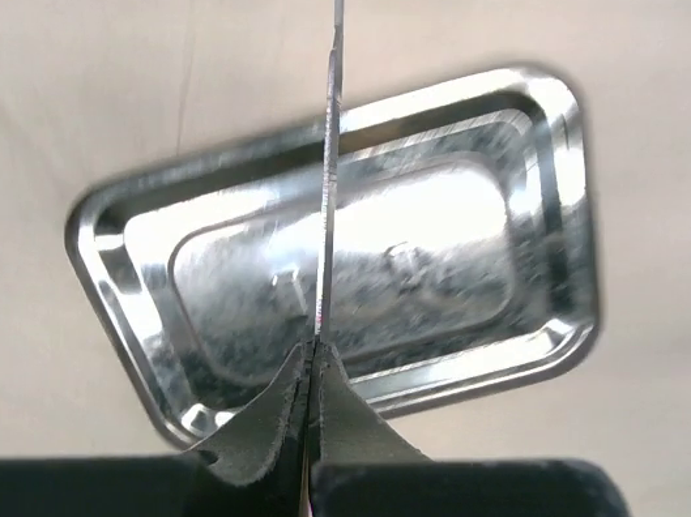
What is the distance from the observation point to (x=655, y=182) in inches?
9.52

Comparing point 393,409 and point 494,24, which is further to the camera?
point 393,409

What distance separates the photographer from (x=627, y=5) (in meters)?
0.214

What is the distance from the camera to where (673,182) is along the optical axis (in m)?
0.242

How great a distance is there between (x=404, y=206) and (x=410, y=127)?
0.121ft

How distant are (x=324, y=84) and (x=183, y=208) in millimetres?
86

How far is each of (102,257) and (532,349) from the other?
0.224 metres

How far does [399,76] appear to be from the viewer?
22.0 cm

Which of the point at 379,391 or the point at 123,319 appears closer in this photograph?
the point at 123,319

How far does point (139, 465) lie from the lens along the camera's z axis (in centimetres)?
3.3

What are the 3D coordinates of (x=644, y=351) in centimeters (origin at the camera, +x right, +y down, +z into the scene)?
(16.4, 5.1, 27.7)

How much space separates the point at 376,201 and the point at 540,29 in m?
0.101

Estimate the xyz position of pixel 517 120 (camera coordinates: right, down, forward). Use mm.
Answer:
(77, -62, 228)

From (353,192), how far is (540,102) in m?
0.092

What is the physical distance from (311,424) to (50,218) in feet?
0.675

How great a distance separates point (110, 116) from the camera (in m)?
0.222

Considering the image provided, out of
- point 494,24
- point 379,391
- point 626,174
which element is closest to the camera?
point 494,24

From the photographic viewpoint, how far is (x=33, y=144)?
225mm

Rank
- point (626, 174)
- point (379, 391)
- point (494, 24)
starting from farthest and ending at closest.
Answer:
point (379, 391)
point (626, 174)
point (494, 24)

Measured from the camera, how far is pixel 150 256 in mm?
246

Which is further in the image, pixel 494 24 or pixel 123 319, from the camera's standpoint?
pixel 123 319

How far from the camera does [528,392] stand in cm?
28.4

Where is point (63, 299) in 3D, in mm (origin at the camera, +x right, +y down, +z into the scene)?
(-142, 21, 253)
